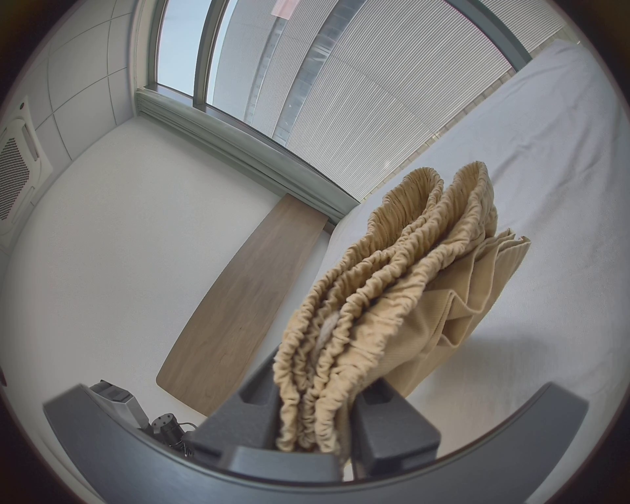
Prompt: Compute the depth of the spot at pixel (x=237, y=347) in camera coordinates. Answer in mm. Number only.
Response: 762

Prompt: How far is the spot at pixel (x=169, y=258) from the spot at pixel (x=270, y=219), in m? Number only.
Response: 0.695

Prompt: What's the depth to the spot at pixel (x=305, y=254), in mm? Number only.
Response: 1144

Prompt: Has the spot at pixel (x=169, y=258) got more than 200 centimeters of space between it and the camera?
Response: no

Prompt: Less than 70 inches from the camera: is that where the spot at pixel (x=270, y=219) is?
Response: yes

